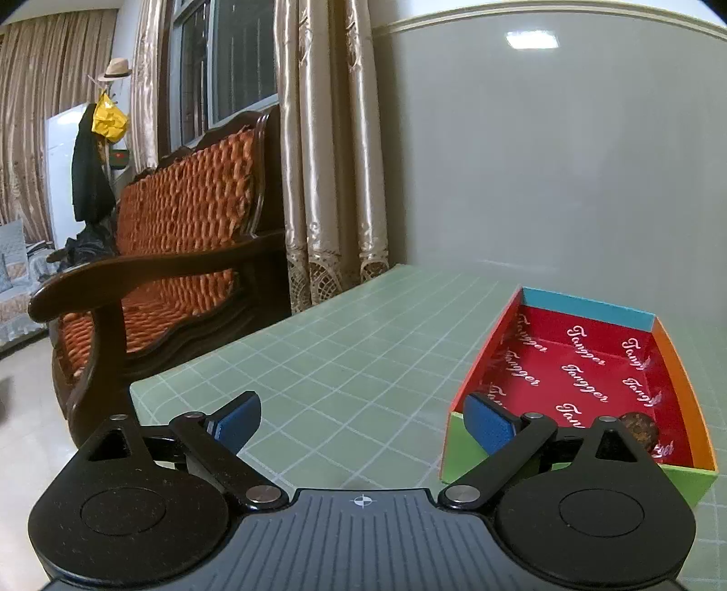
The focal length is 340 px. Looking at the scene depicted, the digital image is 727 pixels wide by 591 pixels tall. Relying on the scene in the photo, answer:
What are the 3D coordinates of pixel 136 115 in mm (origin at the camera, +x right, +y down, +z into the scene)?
(-1278, -1118, 1359)

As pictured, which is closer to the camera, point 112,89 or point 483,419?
point 483,419

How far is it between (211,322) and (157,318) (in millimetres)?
329

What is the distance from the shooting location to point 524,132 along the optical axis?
483mm

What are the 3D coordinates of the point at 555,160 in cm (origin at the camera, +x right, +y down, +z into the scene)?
(32.8, -26.0, 46.7)

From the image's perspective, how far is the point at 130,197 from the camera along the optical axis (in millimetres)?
1413

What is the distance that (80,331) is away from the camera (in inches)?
27.11

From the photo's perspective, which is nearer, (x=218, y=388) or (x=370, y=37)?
(x=218, y=388)

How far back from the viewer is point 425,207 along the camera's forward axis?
0.657 metres

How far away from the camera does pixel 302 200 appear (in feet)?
2.095

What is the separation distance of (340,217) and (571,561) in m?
0.669

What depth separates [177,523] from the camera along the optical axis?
4.6 centimetres

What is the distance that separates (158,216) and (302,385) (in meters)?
1.188

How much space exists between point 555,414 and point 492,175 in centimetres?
46.9

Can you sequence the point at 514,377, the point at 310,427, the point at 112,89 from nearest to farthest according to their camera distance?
the point at 310,427 → the point at 514,377 → the point at 112,89

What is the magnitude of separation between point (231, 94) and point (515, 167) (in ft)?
4.288

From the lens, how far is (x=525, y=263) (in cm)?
56.4

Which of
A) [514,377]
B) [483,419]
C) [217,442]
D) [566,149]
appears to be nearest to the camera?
[217,442]

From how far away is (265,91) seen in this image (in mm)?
1134

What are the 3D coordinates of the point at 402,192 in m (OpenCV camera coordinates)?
(0.084, -0.253, 0.679)

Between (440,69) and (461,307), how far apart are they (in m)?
0.477

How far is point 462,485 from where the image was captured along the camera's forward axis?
0.063 metres

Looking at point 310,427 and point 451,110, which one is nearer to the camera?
point 310,427
